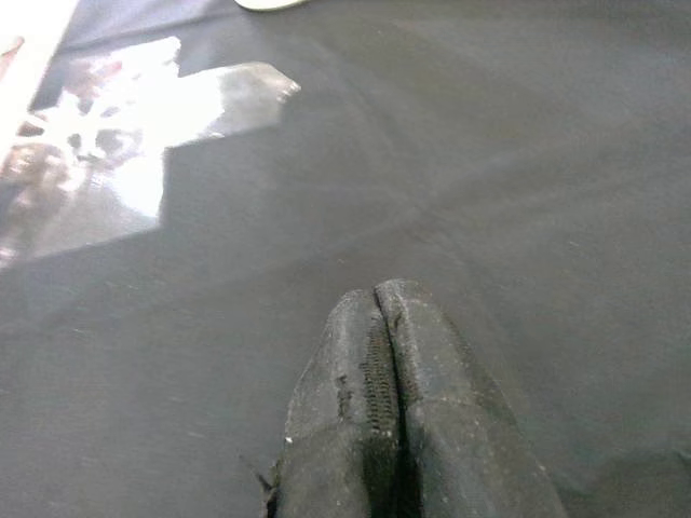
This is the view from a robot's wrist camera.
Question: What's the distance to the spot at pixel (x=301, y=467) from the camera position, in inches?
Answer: Approximately 2.3 in

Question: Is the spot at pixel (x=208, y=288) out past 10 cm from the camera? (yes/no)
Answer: Yes

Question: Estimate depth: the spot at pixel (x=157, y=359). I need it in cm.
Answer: Approximately 19.7 cm

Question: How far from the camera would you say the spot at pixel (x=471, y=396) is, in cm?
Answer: Approximately 6.2 cm

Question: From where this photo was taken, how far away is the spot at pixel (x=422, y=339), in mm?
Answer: Approximately 71 mm

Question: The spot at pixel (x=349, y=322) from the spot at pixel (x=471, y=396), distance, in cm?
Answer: Approximately 2.5 cm

